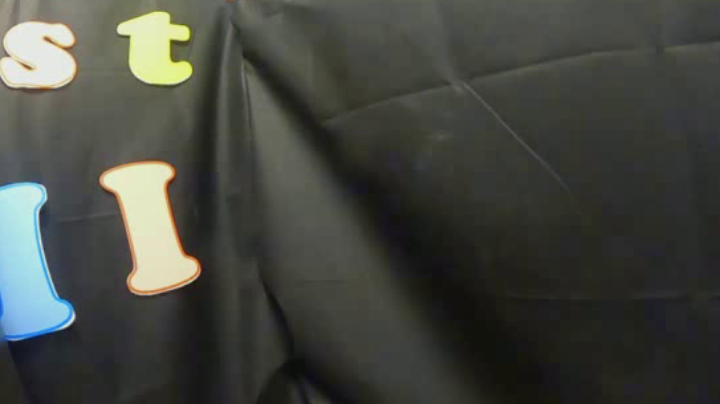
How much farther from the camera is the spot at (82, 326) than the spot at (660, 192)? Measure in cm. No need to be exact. around 17 cm
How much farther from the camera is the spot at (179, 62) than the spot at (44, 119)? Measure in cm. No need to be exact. around 29 cm
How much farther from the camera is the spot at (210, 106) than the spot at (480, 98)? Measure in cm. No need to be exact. around 38 cm
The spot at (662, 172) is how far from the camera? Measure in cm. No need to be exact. around 43 cm
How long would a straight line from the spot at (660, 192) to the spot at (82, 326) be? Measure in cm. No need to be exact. around 93 cm
